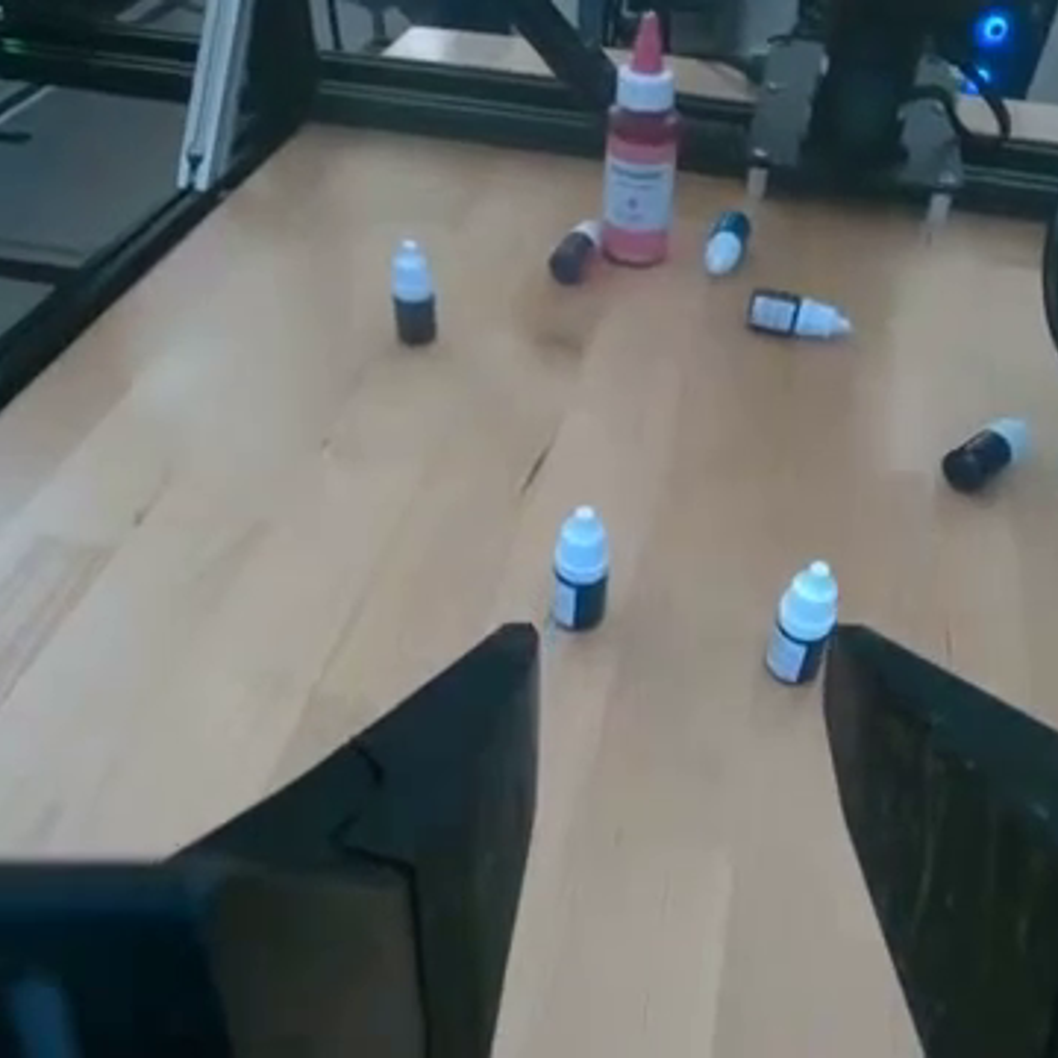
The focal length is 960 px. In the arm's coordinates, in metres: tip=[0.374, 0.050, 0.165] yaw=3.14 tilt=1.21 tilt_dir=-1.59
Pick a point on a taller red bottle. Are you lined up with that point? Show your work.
Taller red bottle: at (642, 110)
Where the gripper would land, going straight down: below the picture
Offset right in the picture ~ 0.013 m
Offset up in the picture ~ 0.406 m
Picture right, in the arm's axes = (cos(yaw), sin(yaw)) = (cos(3.14), sin(3.14)) = (-1.000, 0.002)
Picture up, in the arm's axes = (-sin(yaw), cos(yaw)) = (-0.002, -1.000)
Move = offset right * picture right + offset up * picture up = 0.013 * (-1.000, 0.002) + 0.406 * (-0.002, -1.000) = (-0.014, -0.406) m
Goal = tip + move = (0.374, 0.050) + (-0.014, -0.406) = (0.360, -0.356) m
Distance to move = sqrt((-0.014)**2 + (-0.406)**2) = 0.406 m
Lined up (within 0.02 m)? 0.406 >= 0.02, so no
